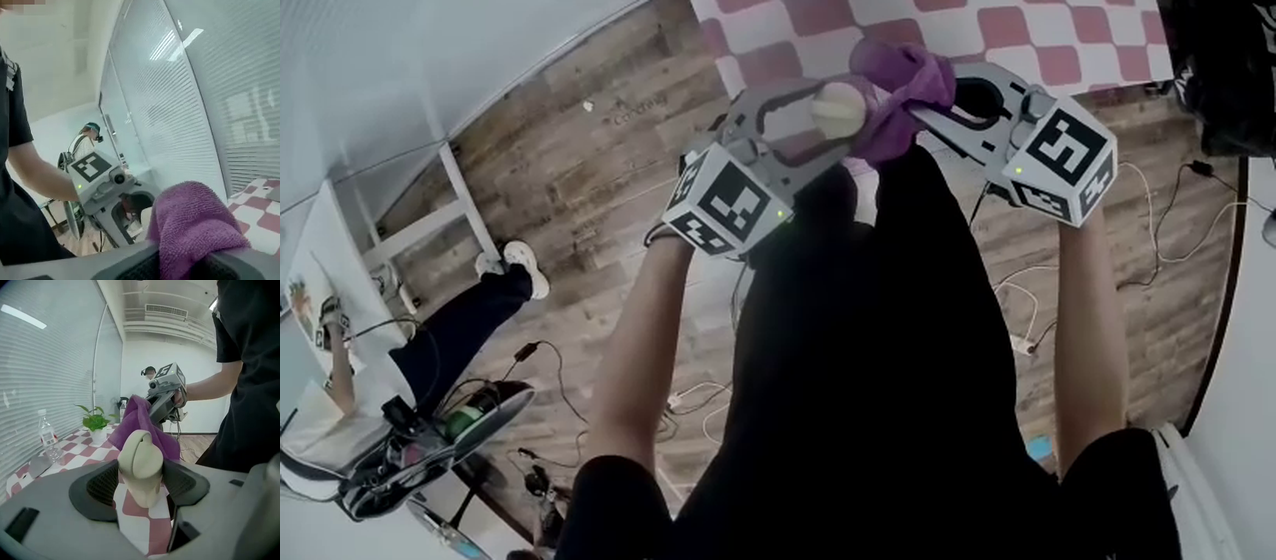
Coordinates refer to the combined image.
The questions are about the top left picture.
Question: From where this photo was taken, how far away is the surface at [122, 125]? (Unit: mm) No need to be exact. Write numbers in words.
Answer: Two thousand one hundred thirty millimetres

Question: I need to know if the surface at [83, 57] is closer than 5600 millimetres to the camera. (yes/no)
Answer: Yes

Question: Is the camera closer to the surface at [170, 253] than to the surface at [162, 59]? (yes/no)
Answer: Yes

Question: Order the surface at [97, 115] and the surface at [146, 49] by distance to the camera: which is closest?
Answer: The surface at [146, 49]

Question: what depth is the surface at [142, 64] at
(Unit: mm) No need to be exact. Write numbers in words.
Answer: One thousand one hundred thirty-one millimetres

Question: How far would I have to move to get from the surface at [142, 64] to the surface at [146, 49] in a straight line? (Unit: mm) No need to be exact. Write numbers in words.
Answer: One hundred forty-three millimetres

